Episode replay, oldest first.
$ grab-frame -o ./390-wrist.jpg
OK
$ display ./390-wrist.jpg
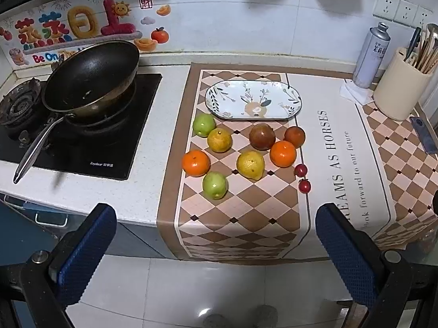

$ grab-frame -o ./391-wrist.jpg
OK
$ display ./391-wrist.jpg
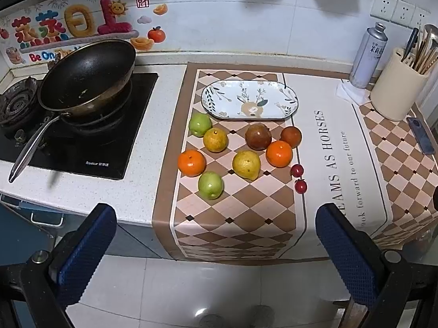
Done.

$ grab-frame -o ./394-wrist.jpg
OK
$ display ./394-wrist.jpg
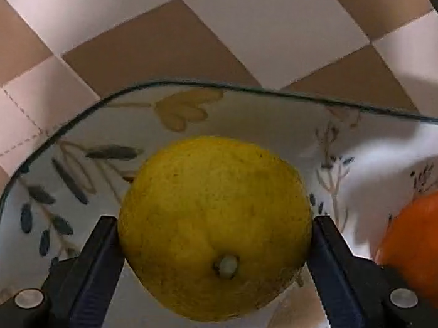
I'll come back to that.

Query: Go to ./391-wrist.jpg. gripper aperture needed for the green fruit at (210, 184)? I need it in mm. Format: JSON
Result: {"answer_mm": 55}
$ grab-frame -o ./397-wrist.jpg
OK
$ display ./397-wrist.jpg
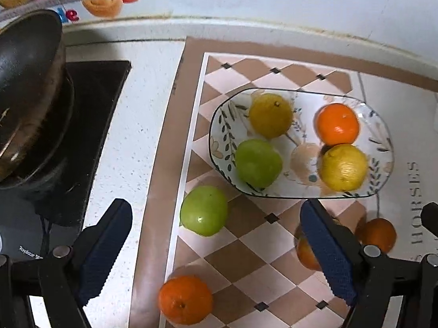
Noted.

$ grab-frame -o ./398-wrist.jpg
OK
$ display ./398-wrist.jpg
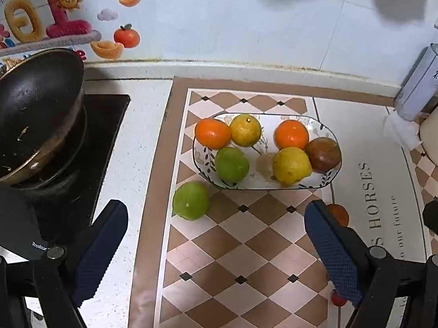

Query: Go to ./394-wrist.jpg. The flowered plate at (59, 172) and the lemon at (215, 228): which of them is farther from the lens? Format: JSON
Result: {"answer": "flowered plate"}
